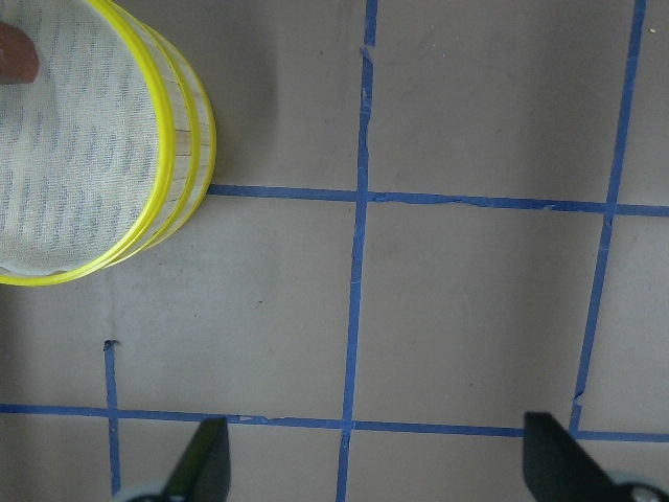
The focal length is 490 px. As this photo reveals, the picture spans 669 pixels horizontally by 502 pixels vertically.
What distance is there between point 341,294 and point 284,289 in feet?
0.183

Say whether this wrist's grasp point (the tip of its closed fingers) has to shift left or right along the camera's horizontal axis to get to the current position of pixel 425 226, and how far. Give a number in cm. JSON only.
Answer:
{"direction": "right", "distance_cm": 7.3}

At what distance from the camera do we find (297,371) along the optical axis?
1.626 ft

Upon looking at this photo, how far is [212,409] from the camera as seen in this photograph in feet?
1.656

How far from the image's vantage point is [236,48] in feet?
1.423

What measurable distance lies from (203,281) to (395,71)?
0.880ft

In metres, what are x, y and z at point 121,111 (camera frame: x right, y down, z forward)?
(-0.159, -0.103, 0.359)

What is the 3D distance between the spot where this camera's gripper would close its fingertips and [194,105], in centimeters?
31.2

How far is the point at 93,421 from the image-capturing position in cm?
50.9

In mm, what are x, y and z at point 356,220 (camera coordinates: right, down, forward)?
(19, -29, 464)

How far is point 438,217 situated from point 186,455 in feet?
1.229

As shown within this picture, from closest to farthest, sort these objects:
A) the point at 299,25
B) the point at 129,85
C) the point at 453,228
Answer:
the point at 129,85, the point at 299,25, the point at 453,228

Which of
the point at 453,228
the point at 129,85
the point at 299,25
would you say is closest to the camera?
the point at 129,85

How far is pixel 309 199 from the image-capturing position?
1.510 feet

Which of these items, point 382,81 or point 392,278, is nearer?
point 382,81

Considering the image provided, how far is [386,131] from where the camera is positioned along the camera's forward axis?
1.466 ft

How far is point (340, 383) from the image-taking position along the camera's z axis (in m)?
0.497

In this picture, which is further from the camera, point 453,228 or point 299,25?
point 453,228

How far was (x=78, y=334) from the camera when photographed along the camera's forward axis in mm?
489

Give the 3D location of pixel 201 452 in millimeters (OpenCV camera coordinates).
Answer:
(-34, 51, 124)

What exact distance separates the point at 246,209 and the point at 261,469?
0.910 ft

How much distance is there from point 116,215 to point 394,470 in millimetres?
376

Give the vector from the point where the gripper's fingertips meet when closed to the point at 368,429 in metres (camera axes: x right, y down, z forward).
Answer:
(0.021, 0.128, 0.347)

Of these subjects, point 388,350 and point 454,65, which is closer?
point 454,65

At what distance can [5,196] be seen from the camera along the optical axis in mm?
374

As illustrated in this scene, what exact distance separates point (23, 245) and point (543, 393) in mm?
495

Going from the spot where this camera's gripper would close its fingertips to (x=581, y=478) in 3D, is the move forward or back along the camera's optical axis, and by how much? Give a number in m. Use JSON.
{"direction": "back", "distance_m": 0.050}
